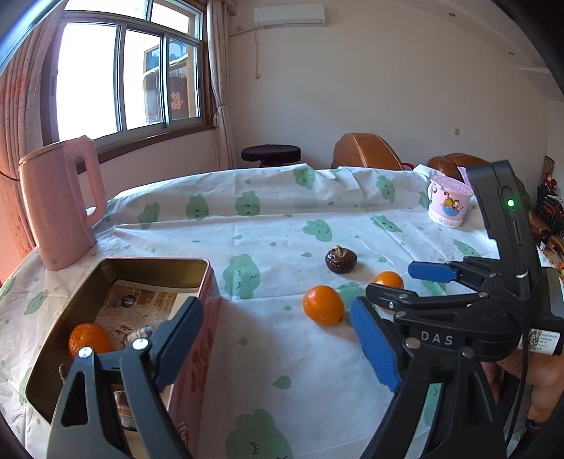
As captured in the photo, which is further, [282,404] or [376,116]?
[376,116]

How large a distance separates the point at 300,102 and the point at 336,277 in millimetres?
2411

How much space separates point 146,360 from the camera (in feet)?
0.205

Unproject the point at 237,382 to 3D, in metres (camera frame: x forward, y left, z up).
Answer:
(0.138, 0.029, -0.107)

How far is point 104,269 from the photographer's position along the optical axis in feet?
0.637

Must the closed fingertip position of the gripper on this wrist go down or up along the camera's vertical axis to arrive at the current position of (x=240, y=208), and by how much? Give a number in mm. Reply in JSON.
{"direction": "up", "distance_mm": 92}

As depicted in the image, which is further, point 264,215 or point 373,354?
point 264,215

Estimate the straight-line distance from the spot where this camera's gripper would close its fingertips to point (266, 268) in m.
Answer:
0.123

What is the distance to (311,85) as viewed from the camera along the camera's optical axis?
6.260 ft

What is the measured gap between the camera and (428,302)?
0.366 ft

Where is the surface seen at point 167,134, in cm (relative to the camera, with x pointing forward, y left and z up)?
(138.9, 85.1, 83.9)

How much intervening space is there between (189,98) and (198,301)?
231.5 cm

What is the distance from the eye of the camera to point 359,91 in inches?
72.23

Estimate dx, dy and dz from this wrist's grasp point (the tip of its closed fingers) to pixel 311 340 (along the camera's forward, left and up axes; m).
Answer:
(0.040, -0.031, -0.050)

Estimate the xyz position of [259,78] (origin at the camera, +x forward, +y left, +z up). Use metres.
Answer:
(1.931, 0.185, 1.855)

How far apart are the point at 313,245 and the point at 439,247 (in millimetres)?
213

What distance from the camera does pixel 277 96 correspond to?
2.037 m

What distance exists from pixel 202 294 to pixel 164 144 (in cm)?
166.4

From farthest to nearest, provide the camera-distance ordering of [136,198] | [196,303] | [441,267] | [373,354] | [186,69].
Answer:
[186,69] → [136,198] → [441,267] → [196,303] → [373,354]

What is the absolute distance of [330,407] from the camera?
117mm

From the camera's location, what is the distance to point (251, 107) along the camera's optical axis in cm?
212.8

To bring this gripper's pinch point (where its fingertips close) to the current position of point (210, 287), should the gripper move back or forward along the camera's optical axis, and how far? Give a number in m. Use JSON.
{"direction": "forward", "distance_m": 0.050}

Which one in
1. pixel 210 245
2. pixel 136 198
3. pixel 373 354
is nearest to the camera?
pixel 373 354

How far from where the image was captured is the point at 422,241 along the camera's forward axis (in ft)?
0.961

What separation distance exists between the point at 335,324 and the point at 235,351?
91mm

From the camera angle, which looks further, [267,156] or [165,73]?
[267,156]

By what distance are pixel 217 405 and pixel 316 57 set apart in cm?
271.6
